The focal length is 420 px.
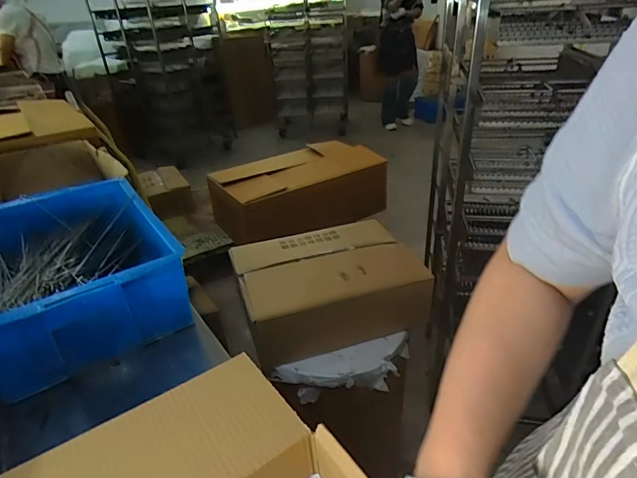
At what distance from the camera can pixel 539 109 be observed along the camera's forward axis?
93.4 cm

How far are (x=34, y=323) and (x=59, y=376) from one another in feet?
0.382

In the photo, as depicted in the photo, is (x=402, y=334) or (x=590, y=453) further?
(x=402, y=334)

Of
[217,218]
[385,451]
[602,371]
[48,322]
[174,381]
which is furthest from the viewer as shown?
[217,218]

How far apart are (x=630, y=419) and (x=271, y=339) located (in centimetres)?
71.5

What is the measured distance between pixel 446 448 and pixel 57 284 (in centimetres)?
59.3

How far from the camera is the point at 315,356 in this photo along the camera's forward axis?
2.899 ft

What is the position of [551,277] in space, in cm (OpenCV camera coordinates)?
(18.4, 3.0, 32.8)

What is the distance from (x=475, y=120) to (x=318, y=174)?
2.149 feet

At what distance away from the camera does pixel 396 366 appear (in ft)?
2.833

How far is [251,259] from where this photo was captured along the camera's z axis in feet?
3.045

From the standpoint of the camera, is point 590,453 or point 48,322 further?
point 48,322

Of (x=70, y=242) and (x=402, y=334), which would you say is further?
(x=402, y=334)

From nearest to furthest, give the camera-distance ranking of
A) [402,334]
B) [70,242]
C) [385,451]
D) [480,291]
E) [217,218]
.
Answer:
1. [480,291]
2. [70,242]
3. [402,334]
4. [385,451]
5. [217,218]

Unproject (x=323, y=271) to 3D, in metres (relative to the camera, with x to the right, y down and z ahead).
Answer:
(0.012, 0.068, 0.888)

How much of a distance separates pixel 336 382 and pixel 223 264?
1.265 m

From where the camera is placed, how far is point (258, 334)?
2.684 feet

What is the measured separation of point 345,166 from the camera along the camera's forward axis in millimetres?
1460

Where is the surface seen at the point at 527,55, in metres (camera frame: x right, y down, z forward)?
(0.631, -0.556, 1.258)

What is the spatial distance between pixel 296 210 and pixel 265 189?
5.24 inches

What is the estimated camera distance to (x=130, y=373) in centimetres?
64.2

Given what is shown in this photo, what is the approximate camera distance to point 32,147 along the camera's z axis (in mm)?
1181

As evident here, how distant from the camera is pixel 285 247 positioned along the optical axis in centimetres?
98.0
